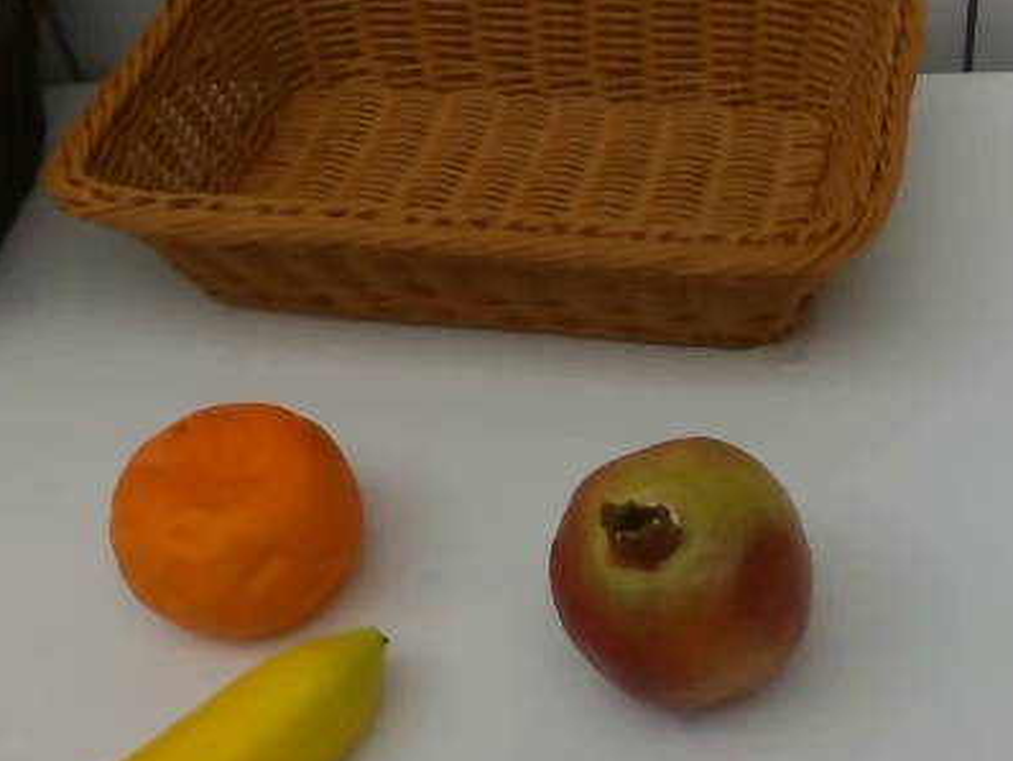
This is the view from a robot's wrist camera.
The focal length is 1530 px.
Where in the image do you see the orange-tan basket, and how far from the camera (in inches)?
(511, 284), 21.1 in
